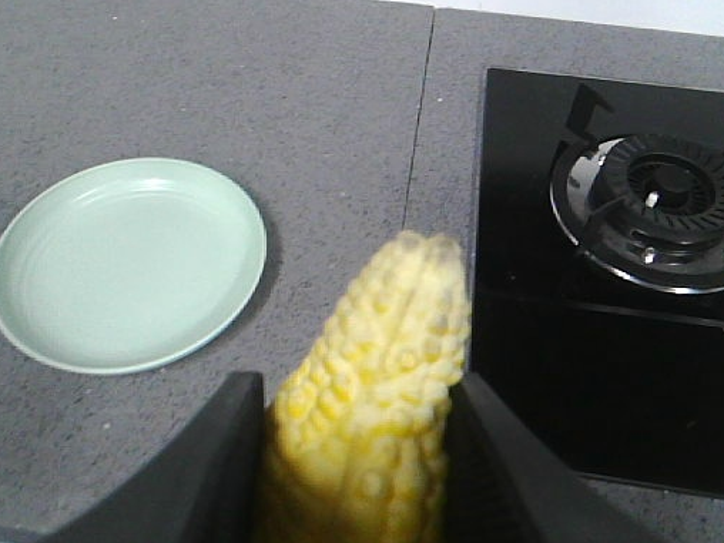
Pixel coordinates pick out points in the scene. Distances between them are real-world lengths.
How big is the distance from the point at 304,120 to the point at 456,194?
0.164 meters

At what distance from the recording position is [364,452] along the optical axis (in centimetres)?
10.2

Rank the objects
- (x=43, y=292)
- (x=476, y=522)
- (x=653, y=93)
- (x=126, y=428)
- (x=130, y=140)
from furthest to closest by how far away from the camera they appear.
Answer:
(x=653, y=93) > (x=130, y=140) > (x=43, y=292) > (x=126, y=428) > (x=476, y=522)

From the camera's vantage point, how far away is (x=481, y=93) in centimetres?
68.8

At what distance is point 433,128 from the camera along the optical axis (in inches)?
25.83

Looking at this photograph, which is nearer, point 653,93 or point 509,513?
point 509,513

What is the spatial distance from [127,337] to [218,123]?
0.241 meters

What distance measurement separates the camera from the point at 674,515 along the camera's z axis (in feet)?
1.454

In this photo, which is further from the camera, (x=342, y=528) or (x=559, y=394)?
(x=559, y=394)

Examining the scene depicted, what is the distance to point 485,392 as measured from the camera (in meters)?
0.106

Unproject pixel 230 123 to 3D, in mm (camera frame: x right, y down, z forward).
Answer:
(-123, -139, 653)

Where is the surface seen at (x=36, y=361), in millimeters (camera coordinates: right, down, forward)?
(-228, 63, 497)

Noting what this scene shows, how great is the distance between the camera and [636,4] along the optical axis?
2.449ft

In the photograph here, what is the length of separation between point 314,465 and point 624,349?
45.4 centimetres

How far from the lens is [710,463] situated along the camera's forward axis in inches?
18.24

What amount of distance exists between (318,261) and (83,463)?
0.219 m

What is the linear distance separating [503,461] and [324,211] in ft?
1.670

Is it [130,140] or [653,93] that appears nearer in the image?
[130,140]

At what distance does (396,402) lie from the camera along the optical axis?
106mm

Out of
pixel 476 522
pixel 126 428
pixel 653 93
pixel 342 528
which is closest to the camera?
pixel 476 522

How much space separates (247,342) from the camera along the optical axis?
1.671ft

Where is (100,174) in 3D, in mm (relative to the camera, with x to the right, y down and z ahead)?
(-214, -80, 574)

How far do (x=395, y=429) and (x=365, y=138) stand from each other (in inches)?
22.08
